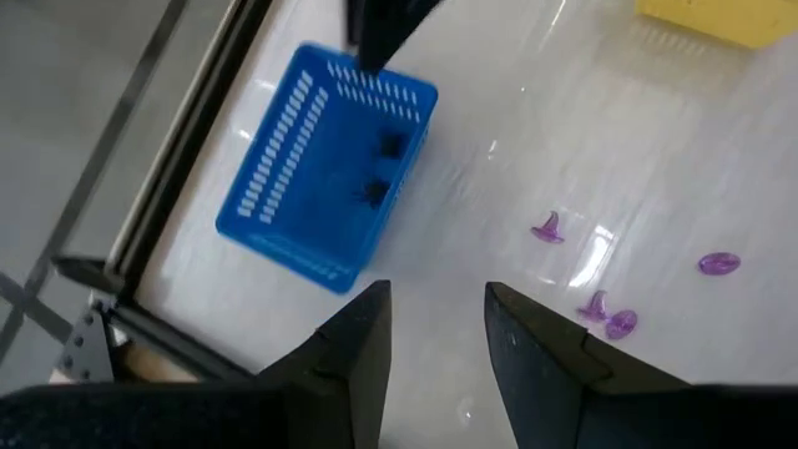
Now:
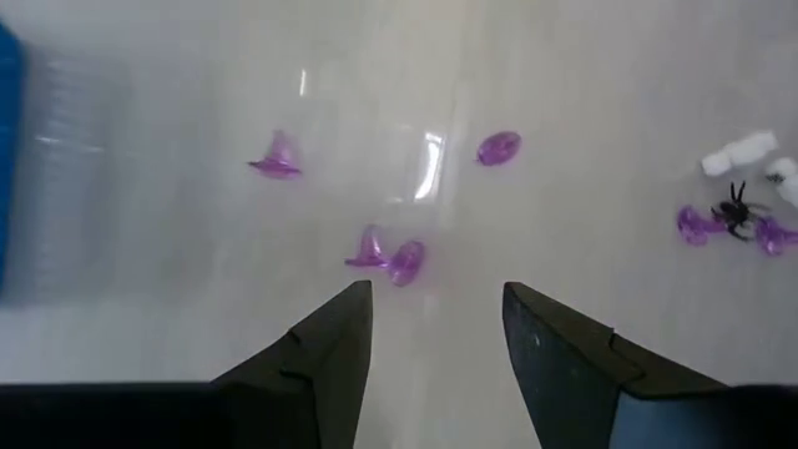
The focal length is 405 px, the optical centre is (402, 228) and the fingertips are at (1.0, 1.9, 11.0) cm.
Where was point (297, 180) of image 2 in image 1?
[558, 245]
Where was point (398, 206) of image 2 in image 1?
[624, 284]
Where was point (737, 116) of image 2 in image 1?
out of view
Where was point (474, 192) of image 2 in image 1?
[689, 290]
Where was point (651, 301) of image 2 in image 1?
out of view
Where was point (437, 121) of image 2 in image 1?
[670, 232]
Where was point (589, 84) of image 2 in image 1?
out of view
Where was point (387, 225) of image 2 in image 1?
[612, 294]
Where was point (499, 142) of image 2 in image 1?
[720, 259]
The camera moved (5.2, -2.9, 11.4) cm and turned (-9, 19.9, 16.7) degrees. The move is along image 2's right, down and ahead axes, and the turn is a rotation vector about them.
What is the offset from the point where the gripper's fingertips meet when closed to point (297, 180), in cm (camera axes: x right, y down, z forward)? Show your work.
Same point in image 1: (558, 245)
Lens distortion: small
With the camera's turn undone = (558, 245) rotated by (9, -19.9, -16.7) degrees = (402, 159)
Disparity in x = 402 - 297 = 105 px
Pixels from centre = 402 - 402 = 0 px
Depth = (focal length · move right - pixels from centre · move ahead) / disparity = (405 · 5.2 - 0 · 11.4) / 105 = (2106 - 0) / 105 = 2106 / 105 = 20.1 cm
Right of the camera = (x - centre x) · depth / focal length = (297 - 402) · 20.1 / 405 = -5.2 cm
Down from the camera = (y - centre y) · depth / focal length = (180 - 228) · 20.1 / 405 = -2.4 cm
Offset = (right, down, depth) - fingertips = (-5.2, -2.4, 20.1) - (1.0, 1.9, 11.0) = (-6.2, -4.3, 9.1) cm
Between the fingers? no
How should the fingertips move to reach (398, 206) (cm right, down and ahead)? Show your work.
Same point in image 1: (624, 284)
Lens distortion: small
With the camera's turn undone = (624, 284) rotated by (9, -19.9, -16.7) degrees = (464, 178)
Disparity in x = 464 - 398 = 66 px
Pixels from centre = 464 - 402 = 62 px
Depth = (focal length · move right - pixels from centre · move ahead) / disparity = (405 · 5.2 - 62 · 11.4) / 66 = (2106 - 706.8) / 66 = 1399.2 / 66 = 21.2 cm
Right of the camera = (x - centre x) · depth / focal length = (398 - 402) · 21.2 / 405 = -0.2 cm
Down from the camera = (y - centre y) · depth / focal length = (206 - 228) · 21.2 / 405 = -1.2 cm
Offset = (right, down, depth) - fingertips = (-0.2, -1.2, 21.2) - (1.0, 1.9, 11.0) = (-1.2, -3.1, 10.2) cm
Between the fingers? no
